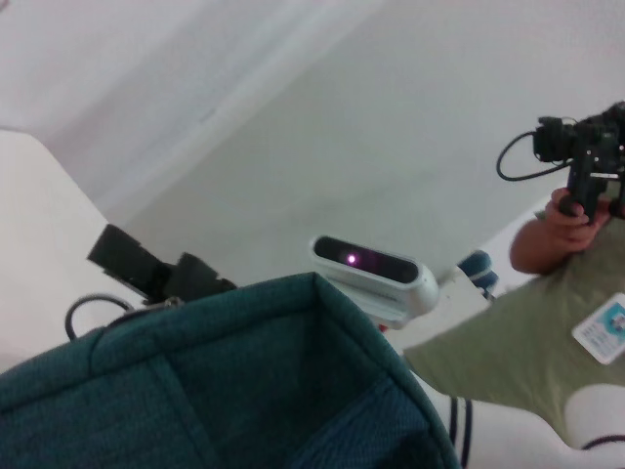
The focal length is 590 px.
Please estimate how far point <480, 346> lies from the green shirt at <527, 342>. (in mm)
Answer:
78mm
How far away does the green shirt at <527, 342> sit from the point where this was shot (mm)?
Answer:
955mm
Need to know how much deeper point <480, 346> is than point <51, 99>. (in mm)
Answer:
311mm
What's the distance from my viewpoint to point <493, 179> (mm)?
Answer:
1545mm
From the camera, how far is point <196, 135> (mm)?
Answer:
1248mm
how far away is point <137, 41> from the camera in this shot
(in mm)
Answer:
705mm
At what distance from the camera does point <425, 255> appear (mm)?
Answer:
1582mm
